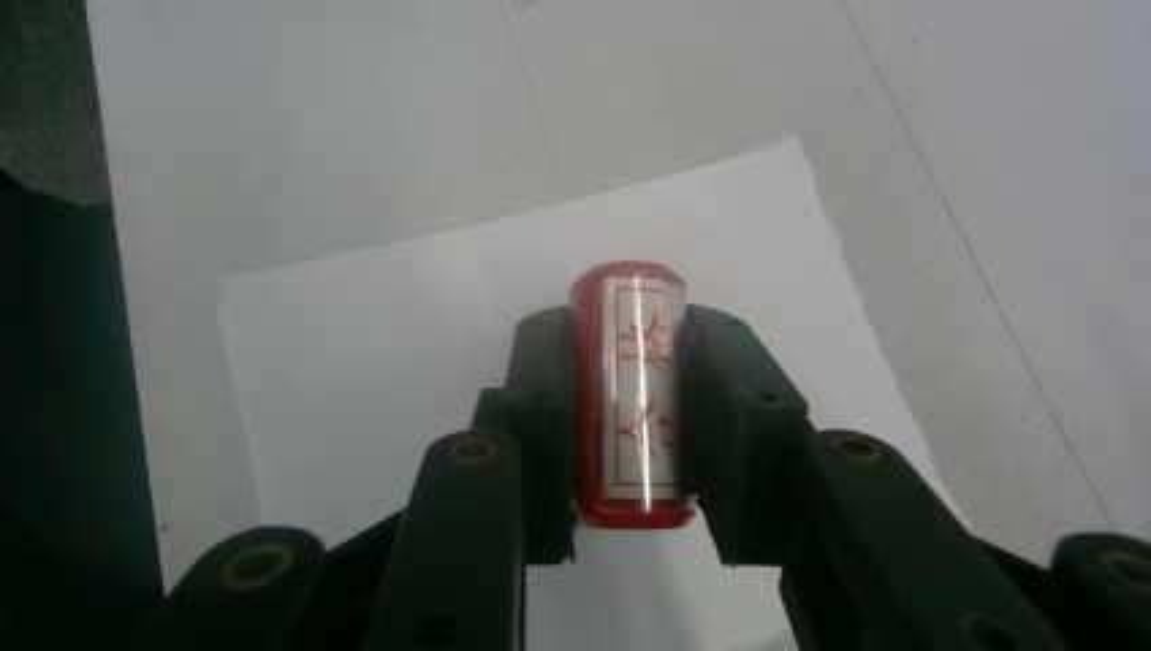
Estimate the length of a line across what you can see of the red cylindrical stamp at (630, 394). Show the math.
Physical span: about 4.2 cm
Endpoints: (627, 261), (634, 527)
Span in the image = sqrt((634 - 627)^2 + (527 - 261)^2) = 266 px
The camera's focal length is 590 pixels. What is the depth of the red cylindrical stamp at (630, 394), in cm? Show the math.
Depth = focal length * physical span / span in the image = 590 * 4.2 / 266 = 9.3 cm
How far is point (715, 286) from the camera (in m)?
0.140
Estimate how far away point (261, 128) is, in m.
0.148
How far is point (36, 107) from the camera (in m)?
0.781
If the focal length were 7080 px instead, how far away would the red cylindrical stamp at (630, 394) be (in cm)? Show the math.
Depth = focal length * physical span / span in the image = 7080 * 4.2 / 266 = 111.8 cm
